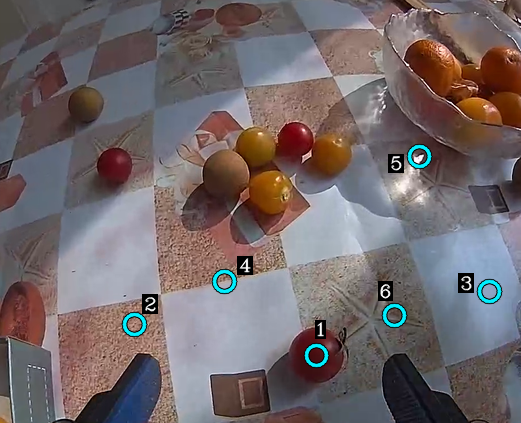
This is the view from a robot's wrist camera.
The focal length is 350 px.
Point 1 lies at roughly 12.7 centimetres from the camera.
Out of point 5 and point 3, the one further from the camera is point 5.
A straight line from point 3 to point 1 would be 10.2 centimetres long.
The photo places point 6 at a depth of 15.1 centimetres.
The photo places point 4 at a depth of 16.6 centimetres.
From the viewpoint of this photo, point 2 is 15.8 centimetres away.
